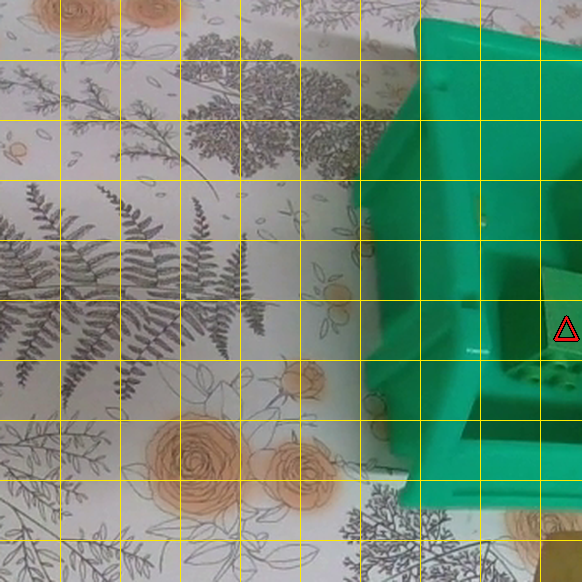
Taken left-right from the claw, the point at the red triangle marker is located 145 mm to the right.
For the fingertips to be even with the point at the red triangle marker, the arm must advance 165 mm.
